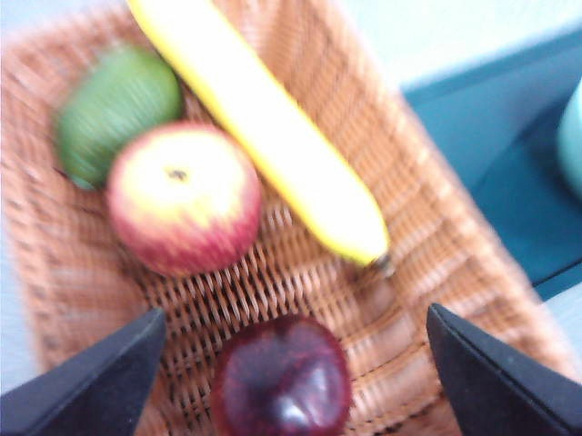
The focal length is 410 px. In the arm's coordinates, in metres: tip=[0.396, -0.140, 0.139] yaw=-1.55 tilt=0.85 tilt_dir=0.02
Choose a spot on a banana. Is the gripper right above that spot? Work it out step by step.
Banana: pixel (265, 136)
Where the gripper would land: (301, 347)
Error right in the picture ≈ -0.018 m
Error up in the picture ≈ 0.106 m
Picture right, in the arm's axes = (cos(yaw), sin(yaw)) = (cos(-1.55), sin(-1.55)) = (0.021, -1.000)
Picture up, in the arm's axes = (-sin(yaw), cos(yaw)) = (1.000, 0.021)
Move = error right · picture right + error up · picture up = -0.018 · (0.021, -1.000) + 0.106 · (1.000, 0.021) = (0.106, 0.020) m
Goal = tip + move = (0.396, -0.140) + (0.106, 0.020) = (0.502, -0.120) m
Length of the move = √(0.106² + 0.020²) = 0.108 m
Lined up (within 0.02 m)? 0.108 ≥ 0.02, so no
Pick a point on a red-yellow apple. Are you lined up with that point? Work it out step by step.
Red-yellow apple: pixel (184, 196)
Where the gripper would land: (301, 347)
Error right in the picture ≈ -0.049 m
Error up in the picture ≈ 0.059 m
Picture right, in the arm's axes = (cos(yaw), sin(yaw)) = (cos(-1.55), sin(-1.55)) = (0.021, -1.000)
Picture up, in the arm's axes = (-sin(yaw), cos(yaw)) = (1.000, 0.021)
Move = error right · picture right + error up · picture up = -0.049 · (0.021, -1.000) + 0.059 · (1.000, 0.021) = (0.058, 0.050) m
Goal = tip + move = (0.396, -0.140) + (0.058, 0.050) = (0.454, -0.090) m
Length of the move = √(0.058² + 0.050²) = 0.077 m
Lined up (within 0.02 m)? 0.077 ≥ 0.02, so no
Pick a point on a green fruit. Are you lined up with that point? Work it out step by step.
Green fruit: pixel (116, 113)
Where the gripper would land: (301, 347)
Error right in the picture ≈ -0.091 m
Error up in the picture ≈ 0.113 m
Picture right, in the arm's axes = (cos(yaw), sin(yaw)) = (cos(-1.55), sin(-1.55)) = (0.021, -1.000)
Picture up, in the arm's axes = (-sin(yaw), cos(yaw)) = (1.000, 0.021)
Move = error right · picture right + error up · picture up = -0.091 · (0.021, -1.000) + 0.113 · (1.000, 0.021) = (0.111, 0.093) m
Goal = tip + move = (0.396, -0.140) + (0.111, 0.093) = (0.507, -0.047) m
Length of the move = √(0.111² + 0.093²) = 0.145 m
Lined up (within 0.02 m)? 0.145 ≥ 0.02, so no
